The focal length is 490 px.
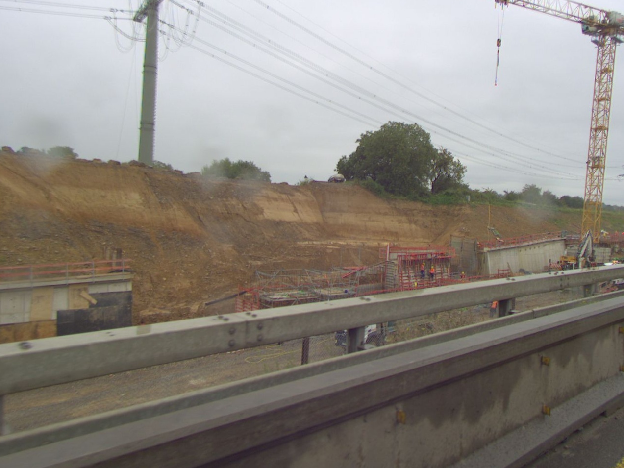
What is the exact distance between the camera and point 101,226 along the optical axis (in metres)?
51.8

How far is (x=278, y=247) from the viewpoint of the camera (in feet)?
222

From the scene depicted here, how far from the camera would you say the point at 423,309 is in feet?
117

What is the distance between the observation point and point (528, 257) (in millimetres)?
76073

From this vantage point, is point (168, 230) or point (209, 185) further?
point (209, 185)

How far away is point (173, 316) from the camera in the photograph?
43687 mm

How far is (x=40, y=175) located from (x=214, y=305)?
2415 cm

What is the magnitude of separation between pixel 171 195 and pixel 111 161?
333 inches

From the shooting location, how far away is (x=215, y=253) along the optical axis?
5710 cm

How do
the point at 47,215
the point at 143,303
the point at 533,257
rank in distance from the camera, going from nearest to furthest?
the point at 47,215 < the point at 143,303 < the point at 533,257

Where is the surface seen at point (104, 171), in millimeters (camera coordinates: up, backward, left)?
(7189, -58062, 24707)

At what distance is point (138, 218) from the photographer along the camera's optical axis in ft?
182

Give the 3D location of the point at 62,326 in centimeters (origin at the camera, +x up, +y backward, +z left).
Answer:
(-593, -3310, 1678)

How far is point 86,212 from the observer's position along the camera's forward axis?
172ft

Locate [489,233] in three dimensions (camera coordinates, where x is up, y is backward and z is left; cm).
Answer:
(10, -7598, -2784)

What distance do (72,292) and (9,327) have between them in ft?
13.5

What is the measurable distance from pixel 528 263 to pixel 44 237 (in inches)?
2621

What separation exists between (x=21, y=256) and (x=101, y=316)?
721cm

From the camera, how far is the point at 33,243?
36.5m

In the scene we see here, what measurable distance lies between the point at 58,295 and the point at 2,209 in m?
10.4

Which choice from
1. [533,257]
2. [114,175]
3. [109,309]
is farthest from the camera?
[533,257]

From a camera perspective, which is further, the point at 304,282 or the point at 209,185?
the point at 209,185

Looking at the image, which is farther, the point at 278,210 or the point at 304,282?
the point at 278,210
